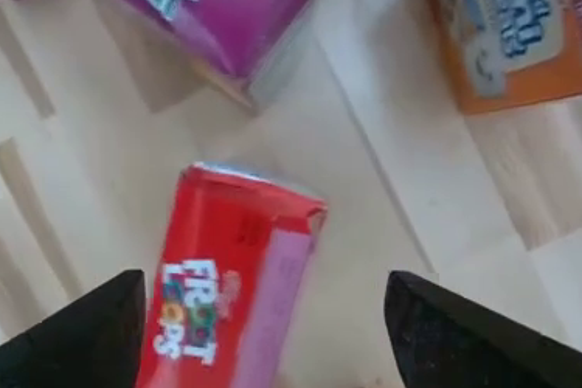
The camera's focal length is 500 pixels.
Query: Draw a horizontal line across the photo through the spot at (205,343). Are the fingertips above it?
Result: Yes.
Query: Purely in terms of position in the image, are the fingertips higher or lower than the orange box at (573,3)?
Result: In the image, the fingertips appear lower than the orange box at (573,3).
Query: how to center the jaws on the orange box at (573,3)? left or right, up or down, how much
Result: Roughly 8.3 centimeters to the right and 6.0 centimeters up.
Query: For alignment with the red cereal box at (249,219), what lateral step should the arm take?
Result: Roughly 0.3 centimeters to the left.
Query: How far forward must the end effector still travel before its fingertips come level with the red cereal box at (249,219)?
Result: 2.3 centimeters along the approach axis.
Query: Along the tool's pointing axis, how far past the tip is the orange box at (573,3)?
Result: The orange box at (573,3) is 4.6 centimeters ahead.
